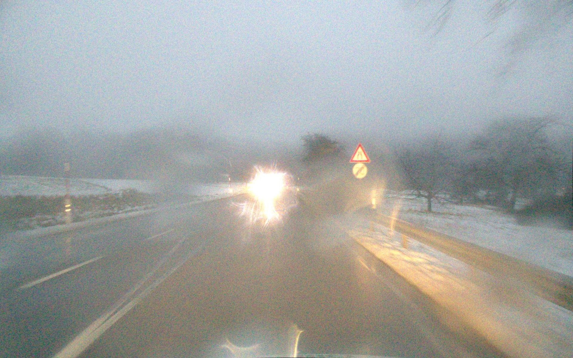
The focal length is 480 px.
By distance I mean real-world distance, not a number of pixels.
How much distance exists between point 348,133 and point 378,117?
4.28 feet

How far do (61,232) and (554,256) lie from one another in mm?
13498

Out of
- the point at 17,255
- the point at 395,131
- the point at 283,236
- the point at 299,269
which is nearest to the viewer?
the point at 299,269

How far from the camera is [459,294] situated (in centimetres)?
602

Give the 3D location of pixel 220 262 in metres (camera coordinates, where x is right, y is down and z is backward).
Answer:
(-1.32, 1.51, -8.91)

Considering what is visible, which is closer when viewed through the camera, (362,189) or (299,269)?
(299,269)

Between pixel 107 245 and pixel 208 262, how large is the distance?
367 cm

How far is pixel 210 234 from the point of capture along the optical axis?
44.8 feet

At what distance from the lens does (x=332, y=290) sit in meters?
6.72

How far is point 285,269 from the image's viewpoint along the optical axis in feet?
26.5

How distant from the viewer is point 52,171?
1781cm

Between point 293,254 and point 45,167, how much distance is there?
12.1 meters

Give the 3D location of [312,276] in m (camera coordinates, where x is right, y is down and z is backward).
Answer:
(0.34, 1.51, -7.62)

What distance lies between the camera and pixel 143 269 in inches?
323

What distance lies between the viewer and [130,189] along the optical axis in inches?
1435

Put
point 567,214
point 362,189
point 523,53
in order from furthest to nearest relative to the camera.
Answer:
point 567,214 → point 362,189 → point 523,53

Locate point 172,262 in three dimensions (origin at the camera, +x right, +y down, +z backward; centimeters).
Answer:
(-215, 149, -875)

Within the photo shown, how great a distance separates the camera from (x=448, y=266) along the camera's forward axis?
321 inches

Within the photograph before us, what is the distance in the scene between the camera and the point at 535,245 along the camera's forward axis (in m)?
12.2

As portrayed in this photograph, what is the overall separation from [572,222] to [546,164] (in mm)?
28192

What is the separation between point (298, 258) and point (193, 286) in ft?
9.58

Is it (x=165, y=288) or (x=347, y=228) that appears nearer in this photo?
(x=165, y=288)

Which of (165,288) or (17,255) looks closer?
(165,288)
